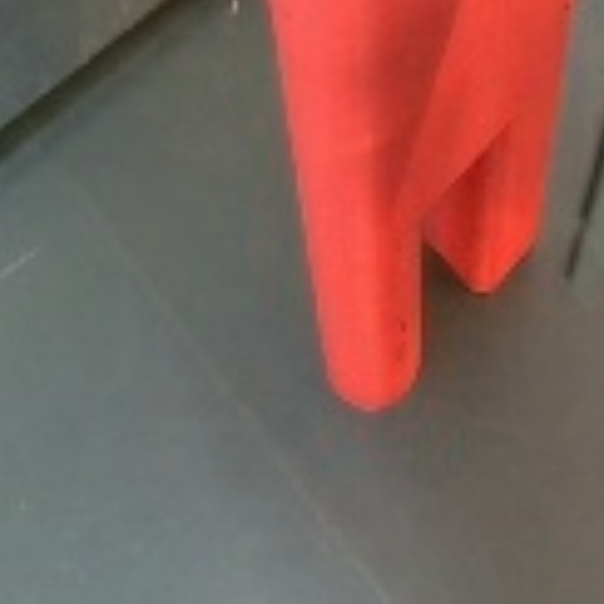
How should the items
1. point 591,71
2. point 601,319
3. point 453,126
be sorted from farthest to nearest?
point 591,71, point 601,319, point 453,126

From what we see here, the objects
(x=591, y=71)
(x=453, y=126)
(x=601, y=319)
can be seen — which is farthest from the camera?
(x=591, y=71)

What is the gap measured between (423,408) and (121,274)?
0.281ft

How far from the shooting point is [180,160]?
22.7cm

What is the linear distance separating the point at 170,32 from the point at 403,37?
0.494ft

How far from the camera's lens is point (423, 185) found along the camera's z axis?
0.465 ft

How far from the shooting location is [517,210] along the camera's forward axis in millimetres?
182

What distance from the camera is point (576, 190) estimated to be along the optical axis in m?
0.21

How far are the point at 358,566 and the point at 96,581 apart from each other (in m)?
0.06

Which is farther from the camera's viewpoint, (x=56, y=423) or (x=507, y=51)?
(x=56, y=423)

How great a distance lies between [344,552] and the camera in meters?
0.18

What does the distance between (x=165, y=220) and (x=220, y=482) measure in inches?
2.43

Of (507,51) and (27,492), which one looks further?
(27,492)

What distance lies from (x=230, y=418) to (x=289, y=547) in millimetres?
29

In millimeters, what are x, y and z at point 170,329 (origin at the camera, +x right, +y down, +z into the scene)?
(-33, 5, 205)

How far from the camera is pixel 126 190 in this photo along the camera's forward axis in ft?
0.74

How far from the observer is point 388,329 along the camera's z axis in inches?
6.55

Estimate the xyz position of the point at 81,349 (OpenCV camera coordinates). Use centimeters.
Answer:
(-5.6, 0.9, 20.6)

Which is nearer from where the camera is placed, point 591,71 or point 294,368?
point 294,368

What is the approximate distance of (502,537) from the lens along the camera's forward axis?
0.17 metres

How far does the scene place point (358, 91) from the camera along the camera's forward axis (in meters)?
0.12

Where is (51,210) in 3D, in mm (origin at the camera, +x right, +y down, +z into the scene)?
(-70, -20, 226)
